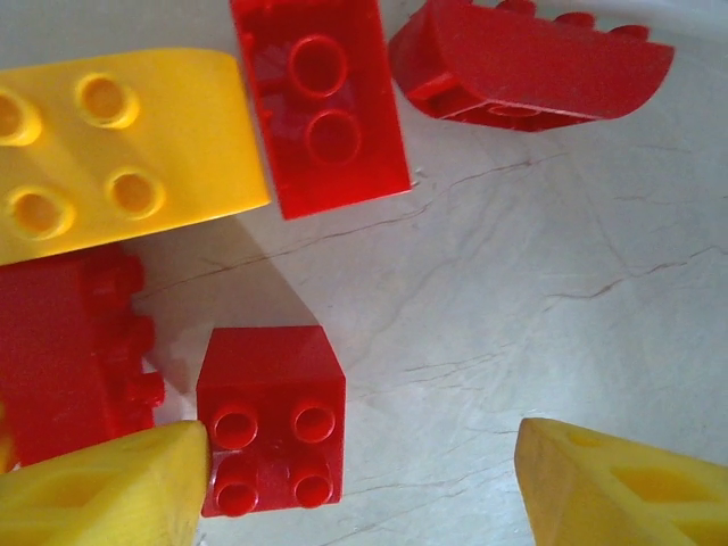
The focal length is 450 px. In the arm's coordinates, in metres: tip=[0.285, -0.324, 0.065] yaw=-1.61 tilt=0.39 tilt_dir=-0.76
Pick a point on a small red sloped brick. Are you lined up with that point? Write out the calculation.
Small red sloped brick: at (271, 415)
Going straight down, the gripper lands at: (352, 426)
Gap right in the image ≈ -0.017 m
Gap up in the image ≈ 0.004 m
Image right, in the arm's axes = (cos(yaw), sin(yaw)) = (cos(-1.61), sin(-1.61)) = (-0.039, -0.999)
Image up, in the arm's axes = (-sin(yaw), cos(yaw)) = (0.999, -0.039)
Move = gap right · image right + gap up · image up = -0.017 · (-0.039, -0.999) + 0.004 · (0.999, -0.039) = (0.005, 0.017) m
Goal = tip + move = (0.285, -0.324) + (0.005, 0.017) = (0.290, -0.307) m
Distance to move = √(0.005² + 0.017²) = 0.018 m
Lined up (within 0.02 m)? 0.018 < 0.02, so yes
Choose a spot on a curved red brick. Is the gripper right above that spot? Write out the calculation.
Curved red brick: at (530, 63)
Going straight down, the gripper lands at: (352, 426)
Gap right in the image ≈ 0.043 m
Gap up in the image ≈ 0.080 m
Image right, in the arm's axes = (cos(yaw), sin(yaw)) = (cos(-1.61), sin(-1.61)) = (-0.039, -0.999)
Image up, in the arm's axes = (-sin(yaw), cos(yaw)) = (0.999, -0.039)
Move = gap right · image right + gap up · image up = 0.043 · (-0.039, -0.999) + 0.080 · (0.999, -0.039) = (0.078, -0.046) m
Goal = tip + move = (0.285, -0.324) + (0.078, -0.046) = (0.363, -0.370) m
Distance to move = √(0.078² + (-0.046)²) = 0.091 m
Lined up (within 0.02 m)? 0.091 ≥ 0.02, so no
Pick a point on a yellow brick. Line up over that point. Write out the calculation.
Yellow brick: at (114, 147)
Going straight down, the gripper lands at: (352, 426)
Gap right in the image ≈ -0.042 m
Gap up in the image ≈ 0.059 m
Image right, in the arm's axes = (cos(yaw), sin(yaw)) = (cos(-1.61), sin(-1.61)) = (-0.039, -0.999)
Image up, in the arm's axes = (-sin(yaw), cos(yaw)) = (0.999, -0.039)
Move = gap right · image right + gap up · image up = -0.042 · (-0.039, -0.999) + 0.059 · (0.999, -0.039) = (0.061, 0.040) m
Goal = tip + move = (0.285, -0.324) + (0.061, 0.040) = (0.346, -0.284) m
Distance to move = √(0.061² + 0.040²) = 0.073 m
Lined up before the move (within 0.02 m)? 0.073 ≥ 0.02, so no
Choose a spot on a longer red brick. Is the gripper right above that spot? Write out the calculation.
Longer red brick: at (319, 104)
Going straight down, the gripper lands at: (352, 426)
Gap right in the image ≈ -0.003 m
Gap up in the image ≈ 0.072 m
Image right, in the arm's axes = (cos(yaw), sin(yaw)) = (cos(-1.61), sin(-1.61)) = (-0.039, -0.999)
Image up, in the arm's axes = (-sin(yaw), cos(yaw)) = (0.999, -0.039)
Move = gap right · image right + gap up · image up = -0.003 · (-0.039, -0.999) + 0.072 · (0.999, -0.039) = (0.072, 0.000) m
Goal = tip + move = (0.285, -0.324) + (0.072, 0.000) = (0.357, -0.324) m
Distance to move = √(0.072² + 0.000²) = 0.072 m
Lined up (within 0.02 m)? 0.072 ≥ 0.02, so no
